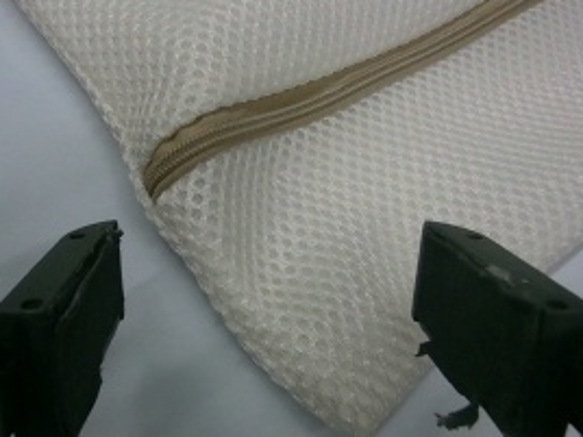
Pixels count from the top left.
How much farther than point (185, 346) is point (344, 27) from the camera? (in centimeters) Digits only.
4.6
Measure point (318, 59) to point (301, 122), straight line. (in centimeters) Digits only.
2.3
Can you estimate how far point (325, 109) is from point (179, 83)? (in centimeters) Digits only.
4.6
